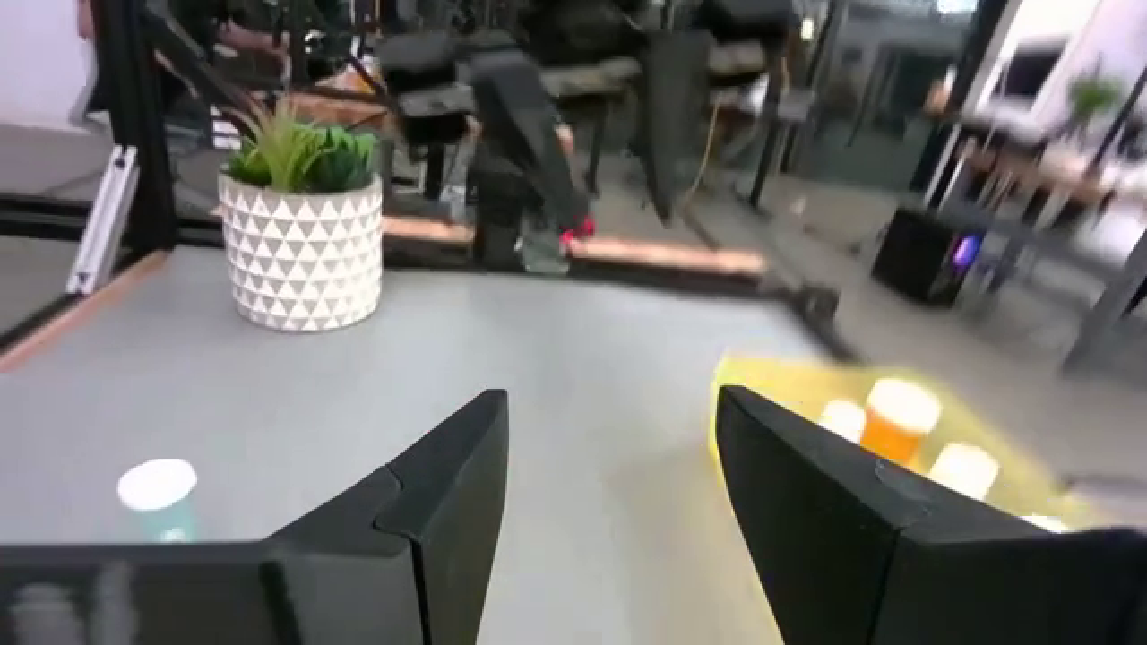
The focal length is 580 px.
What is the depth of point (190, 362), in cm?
43.8
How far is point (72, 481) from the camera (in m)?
0.324
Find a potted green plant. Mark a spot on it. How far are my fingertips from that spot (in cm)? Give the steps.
Where the fingertips would meet: pixel (625, 418), depth ≈ 10.9 cm
Potted green plant: pixel (300, 187), depth ≈ 47.0 cm
Ahead = object depth − fingertip depth = 47.0 − 10.9 = 36.1 cm
Right of the fingertips ≈ -22.8 cm
Down from the fingertips ≈ -12.5 cm
Total distance = √(ahead² + right² + down²) = √(36.1² + (-22.8)² + (-12.5)²) = 44.5 cm
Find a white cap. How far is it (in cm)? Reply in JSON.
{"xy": [162, 481], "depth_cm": 26.3}
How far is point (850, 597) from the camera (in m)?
0.069
